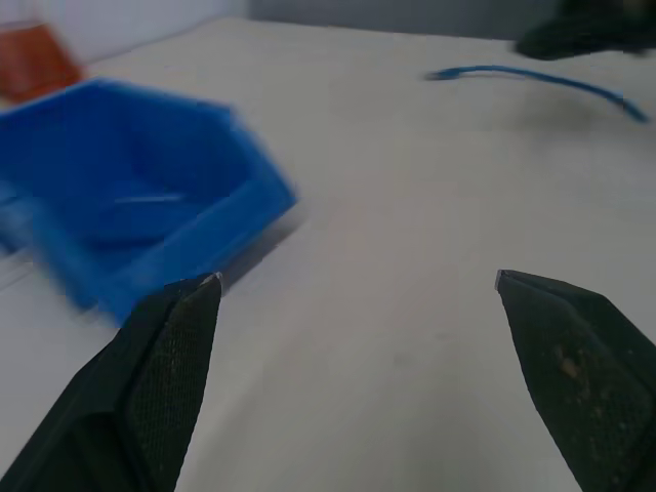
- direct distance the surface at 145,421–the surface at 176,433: 1.3 centimetres
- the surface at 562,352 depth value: 7.4 centimetres
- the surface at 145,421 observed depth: 6.1 centimetres
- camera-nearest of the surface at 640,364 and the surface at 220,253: The surface at 640,364
